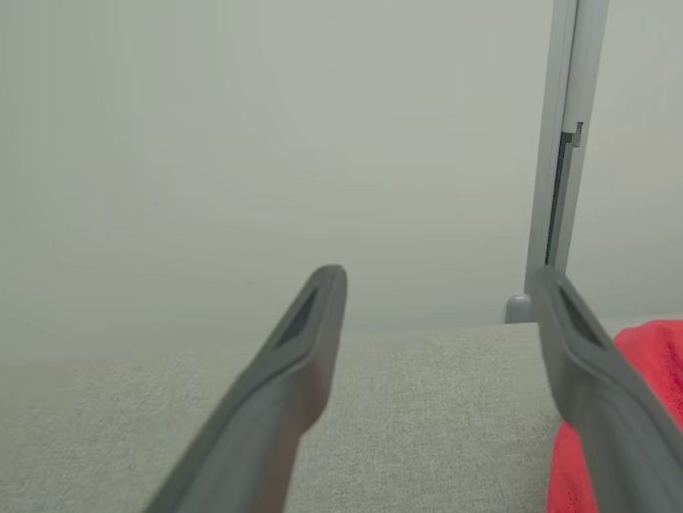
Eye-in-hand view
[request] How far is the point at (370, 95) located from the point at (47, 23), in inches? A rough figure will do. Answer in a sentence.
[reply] The point at (370, 95) and the point at (47, 23) are 15 inches apart.
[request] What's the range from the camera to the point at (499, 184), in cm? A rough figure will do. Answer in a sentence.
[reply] The distance between the lens and the point at (499, 184) is 66 centimeters.
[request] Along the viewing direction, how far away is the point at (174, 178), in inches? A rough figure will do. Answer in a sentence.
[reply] The point at (174, 178) is at a depth of 28 inches.
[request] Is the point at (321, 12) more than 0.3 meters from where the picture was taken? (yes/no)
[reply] Yes.
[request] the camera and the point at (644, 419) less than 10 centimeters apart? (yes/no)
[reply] Yes.
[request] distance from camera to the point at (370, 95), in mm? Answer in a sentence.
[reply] In this image, the depth of the point at (370, 95) is roughly 628 millimeters.
